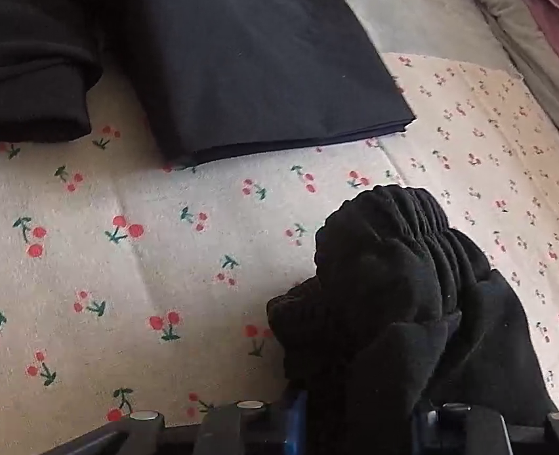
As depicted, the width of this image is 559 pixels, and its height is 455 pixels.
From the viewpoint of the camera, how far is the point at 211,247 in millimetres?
217

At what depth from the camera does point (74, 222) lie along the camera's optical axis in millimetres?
190

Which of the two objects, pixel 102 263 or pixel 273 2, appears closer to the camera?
pixel 102 263

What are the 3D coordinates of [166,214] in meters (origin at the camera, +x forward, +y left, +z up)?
(0.214, 0.050, 0.006)

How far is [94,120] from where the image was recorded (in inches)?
8.62

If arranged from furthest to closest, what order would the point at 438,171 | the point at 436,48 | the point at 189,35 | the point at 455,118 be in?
1. the point at 436,48
2. the point at 455,118
3. the point at 438,171
4. the point at 189,35

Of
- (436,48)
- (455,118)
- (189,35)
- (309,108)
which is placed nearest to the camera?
(189,35)

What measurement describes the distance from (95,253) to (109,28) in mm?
114

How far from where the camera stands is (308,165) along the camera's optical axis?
0.906ft

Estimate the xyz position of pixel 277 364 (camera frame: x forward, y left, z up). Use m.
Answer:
(0.203, 0.001, -0.058)

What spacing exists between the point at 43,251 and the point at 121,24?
0.110 metres

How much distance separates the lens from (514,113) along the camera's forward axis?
484 millimetres

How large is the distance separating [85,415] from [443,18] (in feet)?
1.782

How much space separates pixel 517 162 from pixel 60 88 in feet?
1.291

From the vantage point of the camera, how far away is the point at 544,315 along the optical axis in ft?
1.078

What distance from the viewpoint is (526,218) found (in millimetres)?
380

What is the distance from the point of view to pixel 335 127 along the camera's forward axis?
11.08 inches

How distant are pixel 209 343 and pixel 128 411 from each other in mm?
45

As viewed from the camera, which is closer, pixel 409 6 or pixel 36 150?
pixel 36 150

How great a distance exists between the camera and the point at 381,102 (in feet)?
1.066

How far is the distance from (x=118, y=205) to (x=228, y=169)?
0.207ft

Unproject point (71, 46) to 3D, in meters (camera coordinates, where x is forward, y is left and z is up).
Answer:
(0.186, 0.091, 0.078)

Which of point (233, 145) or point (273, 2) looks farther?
point (273, 2)
